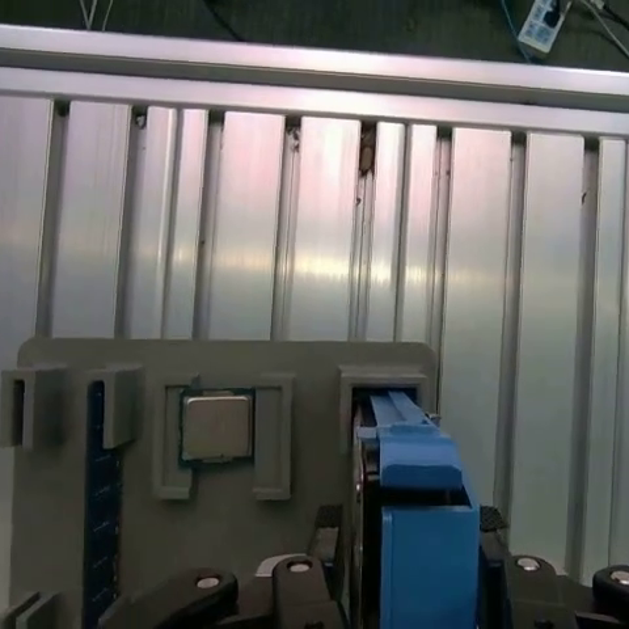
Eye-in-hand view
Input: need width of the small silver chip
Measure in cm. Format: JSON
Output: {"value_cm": 3.1}
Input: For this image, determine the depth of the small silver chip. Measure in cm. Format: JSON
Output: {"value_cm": 24.7}
